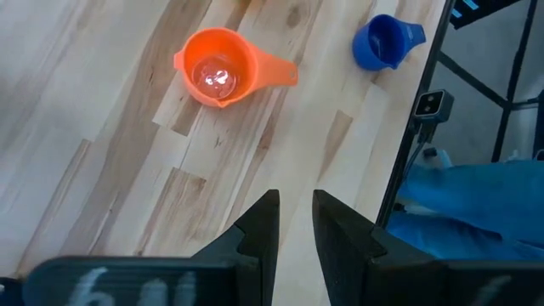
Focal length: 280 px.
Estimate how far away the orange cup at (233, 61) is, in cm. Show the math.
Physical size ≈ 7.9 cm
Edge pixels: (223, 28), (245, 96)
Size in pixels = sqrt((245 - 223)^2 + (96 - 28)^2) = 71 px
Distance from the camera = focal length * physical size / size in pixels = 280 * 7.9 / 71 = 31.2 cm
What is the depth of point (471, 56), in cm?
180.5
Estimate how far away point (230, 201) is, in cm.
36.0
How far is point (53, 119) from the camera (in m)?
0.295
